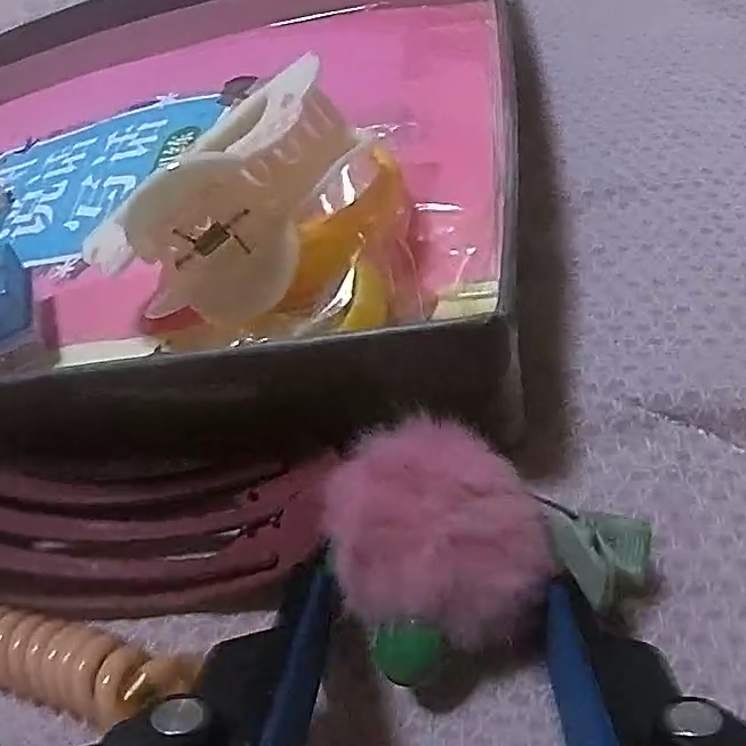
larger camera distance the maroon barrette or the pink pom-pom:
maroon barrette
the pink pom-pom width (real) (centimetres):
3.4
